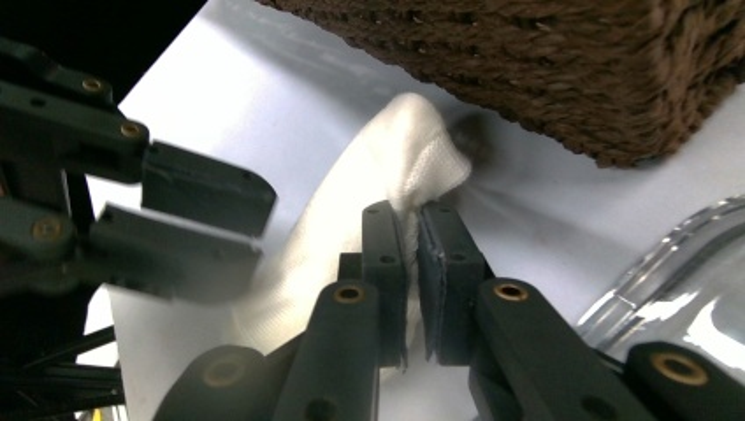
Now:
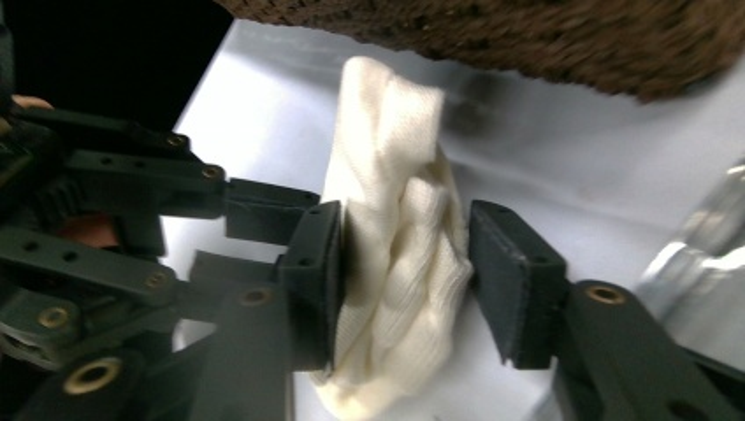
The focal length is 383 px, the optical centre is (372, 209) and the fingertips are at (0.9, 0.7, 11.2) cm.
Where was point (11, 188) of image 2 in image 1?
out of view
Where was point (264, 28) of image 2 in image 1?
[249, 4]
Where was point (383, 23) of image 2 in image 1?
[381, 36]
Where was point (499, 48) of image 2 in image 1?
[488, 89]
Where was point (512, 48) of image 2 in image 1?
[499, 92]
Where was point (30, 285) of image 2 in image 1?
out of view
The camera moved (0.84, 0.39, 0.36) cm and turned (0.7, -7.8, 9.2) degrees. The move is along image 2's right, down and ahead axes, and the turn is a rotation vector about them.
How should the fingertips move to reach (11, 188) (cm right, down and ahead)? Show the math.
In image 1: out of view, so can't triangulate
Estimated depth ≈ 10.8 cm
Right of the camera = (x - centre x) · depth / focal length = (11 - 372) · 10.8 / 383 = -10.2 cm
Down from the camera = (y - centre y) · depth / focal length = (188 - 209) · 10.8 / 383 = -0.6 cm
From the fingertips = (right, down, depth) - fingertips = (-10.2, -0.6, 10.8) - (0.9, 0.7, 11.2) = (-11.1, -1.3, -0.4) cm
If I closed now, would that point be between the fingertips? no
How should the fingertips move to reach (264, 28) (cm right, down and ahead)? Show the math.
In image 1: (249, 4)
Lens distortion: small
With the camera's turn undone = (249, 4) rotated by (-0.7, 7.8, -9.2) degrees = (276, 35)
Parallax in x = 276 - 264 = 12 px
Pixels from centre = 276 - 372 = -96 px
Depth = (focal length · move right - pixels from centre · move ahead) / parallax = (383 · 0.84 - (-96) · 0.36) / 12 = (321.72 - (-34.56)) / 12 = 356.28 / 12 = 29.7 cm
Right of the camera = (x - centre x) · depth / focal length = (264 - 372) · 29.7 / 383 = -8.4 cm
Down from the camera = (y - centre y) · depth / focal length = (28 - 209) · 29.7 / 383 = -14.0 cm
From the fingertips = (right, down, depth) - fingertips = (-8.4, -14.0, 29.7) - (0.9, 0.7, 11.2) = (-9.3, -14.7, 18.5) cm
If I closed now, would that point be between the fingertips? no
